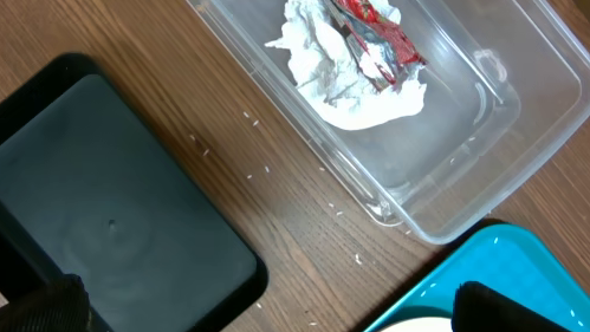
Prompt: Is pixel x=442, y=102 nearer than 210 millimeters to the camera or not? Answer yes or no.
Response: no

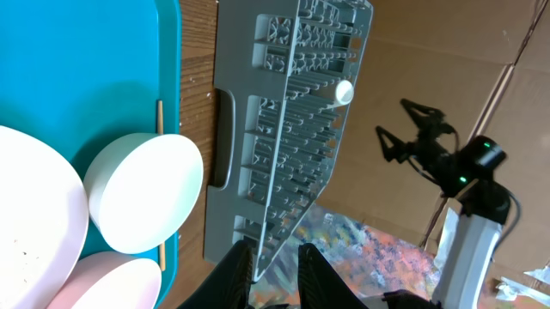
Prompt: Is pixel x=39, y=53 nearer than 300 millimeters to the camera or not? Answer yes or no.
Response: yes

